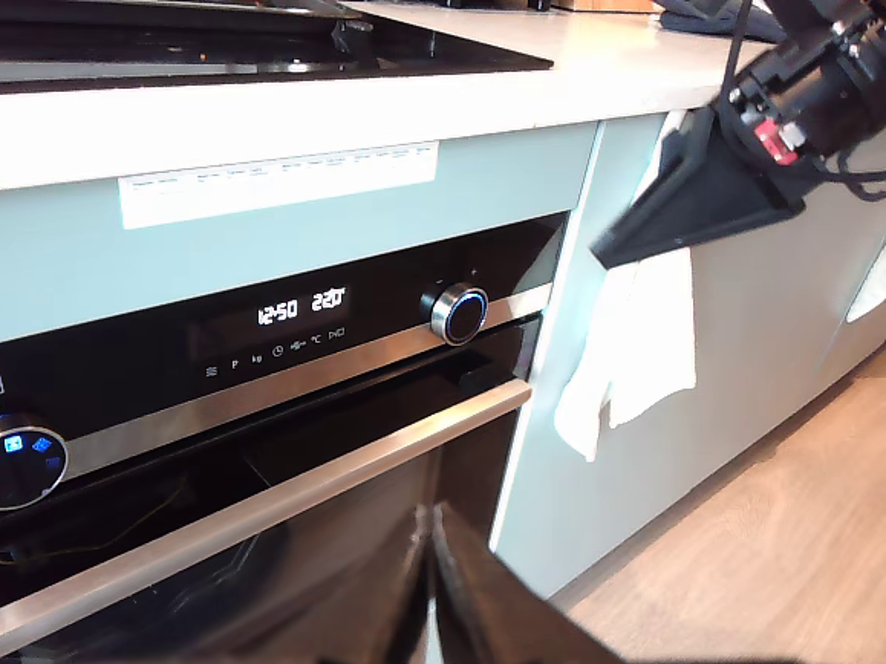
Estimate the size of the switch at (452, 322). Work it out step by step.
True size: about 5.0 cm
Endpoints: (451, 345), (455, 284)
Size in pixels = sqrt((455 - 451)^2 + (345 - 284)^2) = 61 px
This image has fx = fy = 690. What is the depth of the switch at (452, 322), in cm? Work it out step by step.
Depth = focal length * true size / size in pixels = 690 * 5.0 / 61 = 56.6 cm
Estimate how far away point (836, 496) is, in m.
1.537
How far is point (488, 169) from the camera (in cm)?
48.1
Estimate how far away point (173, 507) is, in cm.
44.9
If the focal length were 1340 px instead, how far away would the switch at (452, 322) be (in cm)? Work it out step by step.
Depth = focal length * true size / size in pixels = 1340 * 5.0 / 61 = 109.8 cm
